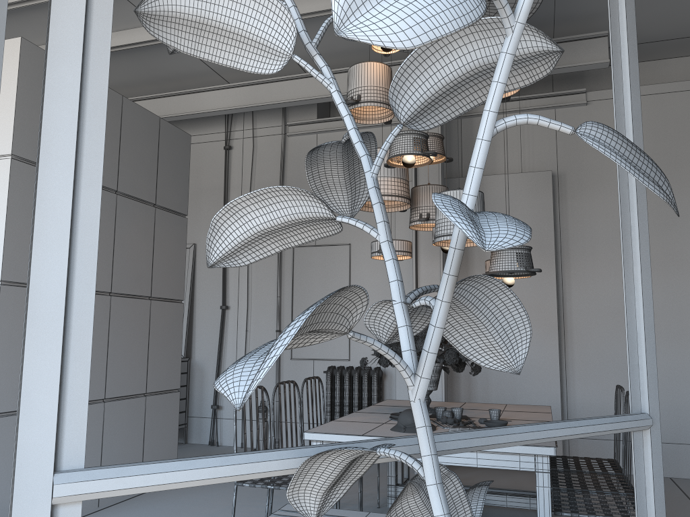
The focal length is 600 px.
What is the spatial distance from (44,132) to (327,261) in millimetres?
6480

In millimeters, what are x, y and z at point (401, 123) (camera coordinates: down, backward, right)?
(-104, -459, 44)

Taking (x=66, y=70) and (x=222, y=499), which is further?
(x=222, y=499)

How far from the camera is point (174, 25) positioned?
1.70 feet

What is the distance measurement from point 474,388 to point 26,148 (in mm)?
4537

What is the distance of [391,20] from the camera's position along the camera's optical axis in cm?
25

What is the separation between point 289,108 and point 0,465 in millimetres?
5052

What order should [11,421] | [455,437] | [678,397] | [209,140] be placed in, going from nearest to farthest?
[455,437]
[11,421]
[678,397]
[209,140]

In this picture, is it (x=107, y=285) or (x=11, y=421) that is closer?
(x=11, y=421)

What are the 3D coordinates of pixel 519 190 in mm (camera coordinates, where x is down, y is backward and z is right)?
(-704, -6215, 1812)

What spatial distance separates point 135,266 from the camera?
500 cm

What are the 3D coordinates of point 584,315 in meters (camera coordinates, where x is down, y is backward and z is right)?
(0.57, -6.02, 2.41)

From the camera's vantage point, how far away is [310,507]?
18.8 inches

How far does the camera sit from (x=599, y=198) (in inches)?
241

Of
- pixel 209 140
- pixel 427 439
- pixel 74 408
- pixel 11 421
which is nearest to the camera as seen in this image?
pixel 427 439

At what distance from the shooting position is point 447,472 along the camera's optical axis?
1.95 ft

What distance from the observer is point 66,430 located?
18.5 inches

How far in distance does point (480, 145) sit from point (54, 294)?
1.12 ft

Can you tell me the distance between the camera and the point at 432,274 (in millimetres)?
5927

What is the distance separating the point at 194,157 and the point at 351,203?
7435 mm

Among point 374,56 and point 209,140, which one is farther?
point 209,140

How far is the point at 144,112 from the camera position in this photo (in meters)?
5.18

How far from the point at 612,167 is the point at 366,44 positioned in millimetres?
2841
